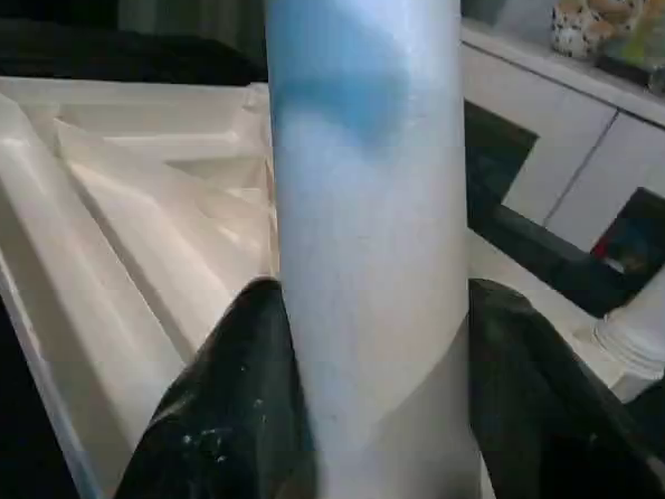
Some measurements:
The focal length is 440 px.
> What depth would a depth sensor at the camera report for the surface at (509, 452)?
8cm
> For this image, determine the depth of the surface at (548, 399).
7cm
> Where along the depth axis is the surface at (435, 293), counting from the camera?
9cm
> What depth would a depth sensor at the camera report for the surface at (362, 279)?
8cm
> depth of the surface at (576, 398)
6cm
